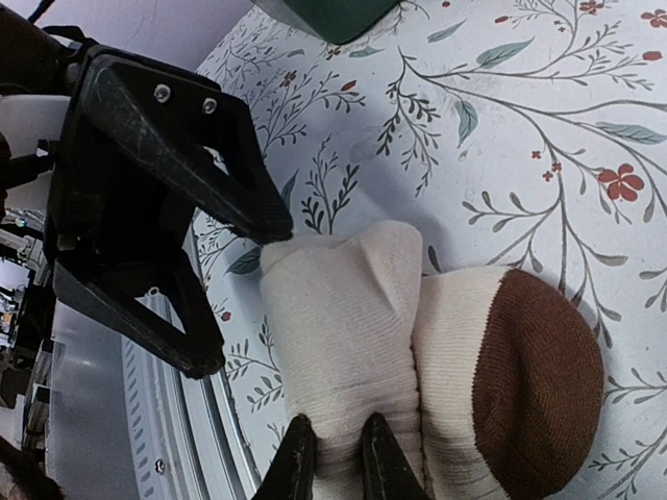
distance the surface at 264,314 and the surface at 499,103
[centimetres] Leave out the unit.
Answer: 14.6
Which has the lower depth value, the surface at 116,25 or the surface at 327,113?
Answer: surface at 327,113
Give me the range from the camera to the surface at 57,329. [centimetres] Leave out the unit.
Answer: 54.1
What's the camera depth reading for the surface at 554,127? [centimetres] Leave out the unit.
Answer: 11.1
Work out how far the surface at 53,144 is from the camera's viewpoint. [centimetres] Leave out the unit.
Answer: 11.0
